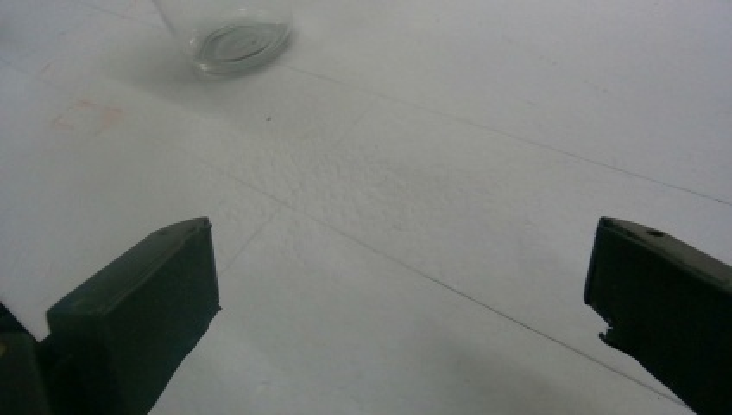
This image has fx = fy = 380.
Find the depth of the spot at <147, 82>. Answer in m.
0.268
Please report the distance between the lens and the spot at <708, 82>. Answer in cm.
20.5
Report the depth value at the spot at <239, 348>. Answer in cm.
15.1
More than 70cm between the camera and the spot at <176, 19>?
nope
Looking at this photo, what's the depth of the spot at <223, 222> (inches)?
7.4
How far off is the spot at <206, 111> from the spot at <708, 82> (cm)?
29.3
